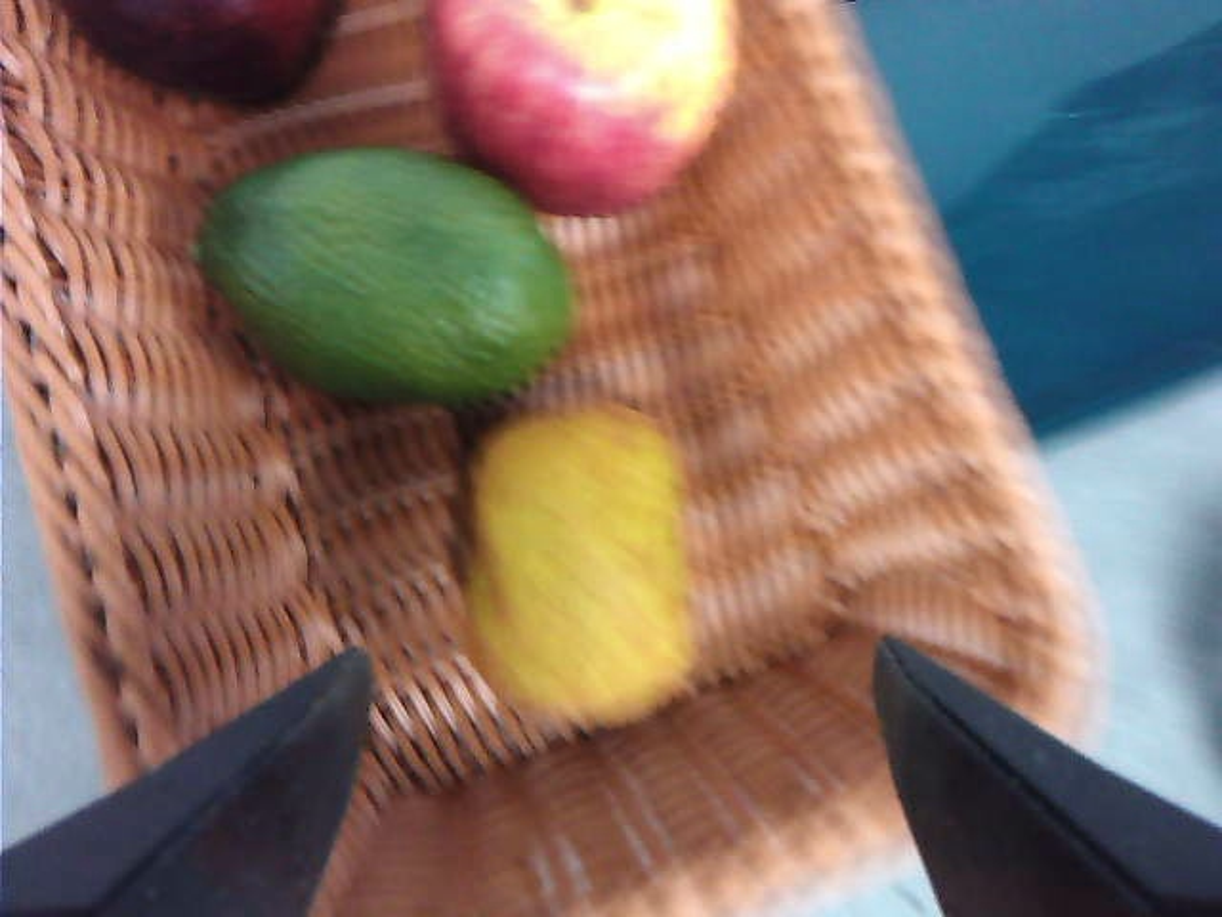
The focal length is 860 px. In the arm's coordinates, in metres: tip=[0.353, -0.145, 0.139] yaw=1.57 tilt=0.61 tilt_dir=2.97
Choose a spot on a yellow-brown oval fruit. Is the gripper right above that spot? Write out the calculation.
Yellow-brown oval fruit: at (577, 562)
Spot straight below the gripper: (597, 671)
Offset right in the image ≈ -0.004 m
Offset up in the image ≈ 0.022 m
Image right, in the arm's axes = (cos(yaw), sin(yaw)) = (cos(1.57), sin(1.57)) = (0.001, 1.000)
Image up, in the arm's axes = (-sin(yaw), cos(yaw)) = (-1.000, 0.001)
Move = offset right × image right + offset up × image up = -0.004 × (0.001, 1.000) + 0.022 × (-1.000, 0.001) = (-0.022, -0.004) m
Target = tip + move = (0.353, -0.145) + (-0.022, -0.004) = (0.331, -0.149) m
Length of the move = √((-0.022)² + (-0.004)²) = 0.022 m
Lined up (within 0.02 m)? 0.022 ≥ 0.02, so no
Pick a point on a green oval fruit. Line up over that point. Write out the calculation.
Green oval fruit: at (386, 274)
Spot straight below the gripper: (597, 671)
Offset right in the image ≈ -0.046 m
Offset up in the image ≈ 0.082 m
Image right, in the arm's axes = (cos(yaw), sin(yaw)) = (cos(1.57), sin(1.57)) = (0.001, 1.000)
Image up, in the arm's axes = (-sin(yaw), cos(yaw)) = (-1.000, 0.001)
Move = offset right × image right + offset up × image up = -0.046 × (0.001, 1.000) + 0.082 × (-1.000, 0.001) = (-0.082, -0.046) m
Target = tip + move = (0.353, -0.145) + (-0.082, -0.046) = (0.271, -0.191) m
Length of the move = √((-0.082)² + (-0.046)²) = 0.094 m
Lined up before moving (within 0.02 m)? 0.094 ≥ 0.02, so no
